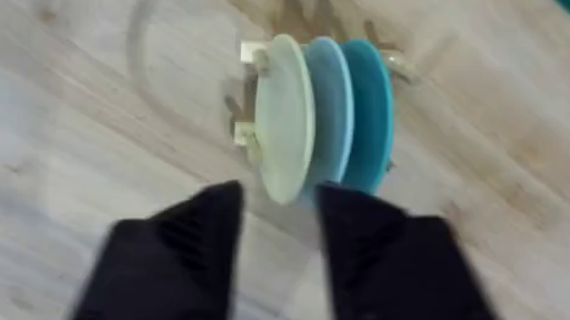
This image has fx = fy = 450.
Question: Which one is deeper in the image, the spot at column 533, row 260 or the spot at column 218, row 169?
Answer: The spot at column 533, row 260

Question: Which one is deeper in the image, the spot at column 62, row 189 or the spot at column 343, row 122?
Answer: The spot at column 62, row 189

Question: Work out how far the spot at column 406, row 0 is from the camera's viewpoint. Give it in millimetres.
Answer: ~342mm

